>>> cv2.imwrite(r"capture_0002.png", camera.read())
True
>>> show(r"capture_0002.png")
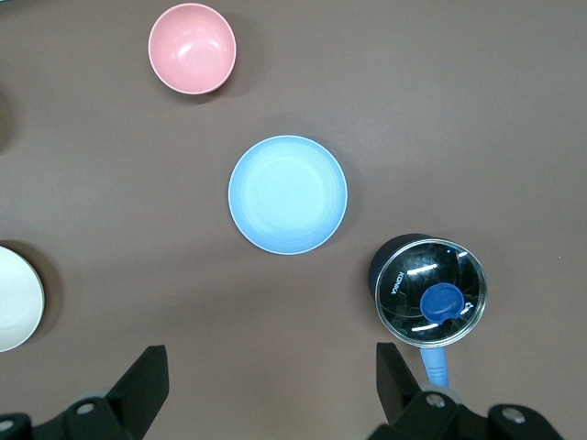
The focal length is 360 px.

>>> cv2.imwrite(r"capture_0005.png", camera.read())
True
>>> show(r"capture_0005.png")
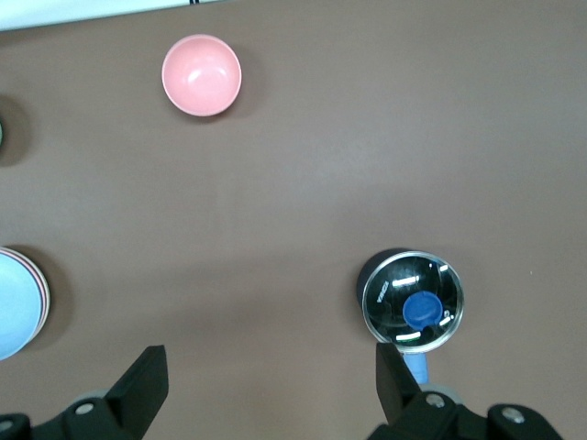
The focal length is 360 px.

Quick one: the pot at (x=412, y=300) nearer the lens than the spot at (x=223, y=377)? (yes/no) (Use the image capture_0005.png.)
Yes

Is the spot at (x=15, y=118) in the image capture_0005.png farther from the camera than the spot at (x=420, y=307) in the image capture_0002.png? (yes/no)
Yes

